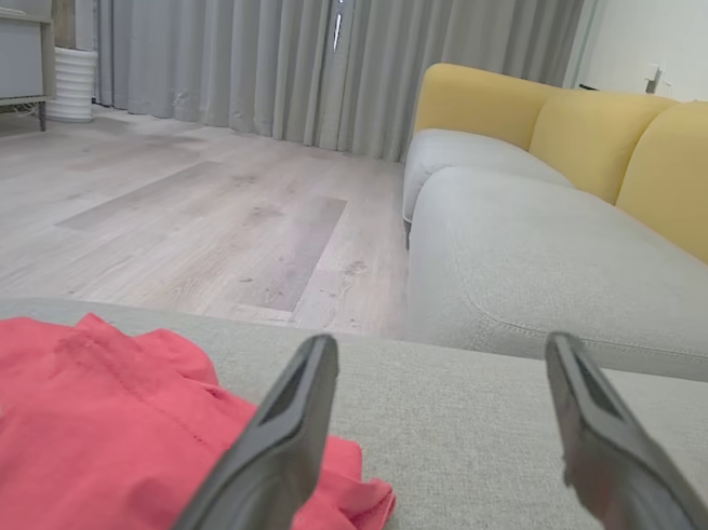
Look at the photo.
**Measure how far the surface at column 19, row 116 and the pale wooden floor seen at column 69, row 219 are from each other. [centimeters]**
165.3 centimeters

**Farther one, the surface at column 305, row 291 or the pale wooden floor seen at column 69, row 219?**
the pale wooden floor seen at column 69, row 219

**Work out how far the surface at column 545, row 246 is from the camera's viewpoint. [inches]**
31.1 inches

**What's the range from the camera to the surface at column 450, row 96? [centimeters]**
266.4 centimeters

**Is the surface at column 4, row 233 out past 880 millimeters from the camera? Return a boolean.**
true

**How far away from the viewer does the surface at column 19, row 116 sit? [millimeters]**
2928 millimeters

